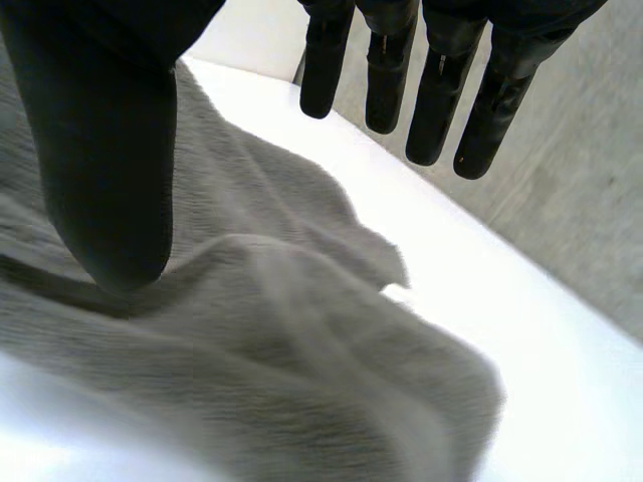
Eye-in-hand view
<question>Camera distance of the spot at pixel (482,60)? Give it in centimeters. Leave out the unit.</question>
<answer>63.2</answer>
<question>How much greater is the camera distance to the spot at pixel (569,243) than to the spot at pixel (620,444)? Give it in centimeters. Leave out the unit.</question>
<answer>20.3</answer>
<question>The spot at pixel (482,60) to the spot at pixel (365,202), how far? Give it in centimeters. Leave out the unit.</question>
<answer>31.7</answer>
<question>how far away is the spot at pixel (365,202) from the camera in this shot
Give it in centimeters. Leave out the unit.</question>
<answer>55.9</answer>
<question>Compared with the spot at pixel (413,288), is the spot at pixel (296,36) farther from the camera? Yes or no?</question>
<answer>yes</answer>
